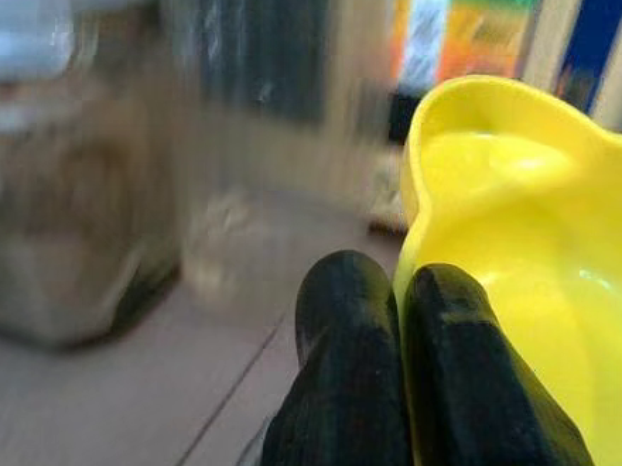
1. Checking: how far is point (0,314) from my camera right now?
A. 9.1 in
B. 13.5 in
A
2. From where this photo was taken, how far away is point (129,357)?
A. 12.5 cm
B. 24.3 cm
B
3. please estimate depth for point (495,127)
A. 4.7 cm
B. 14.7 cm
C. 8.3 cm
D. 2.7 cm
B
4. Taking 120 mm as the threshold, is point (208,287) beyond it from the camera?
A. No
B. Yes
B
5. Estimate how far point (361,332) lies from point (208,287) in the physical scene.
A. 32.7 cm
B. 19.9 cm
B
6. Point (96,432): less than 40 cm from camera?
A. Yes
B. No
A
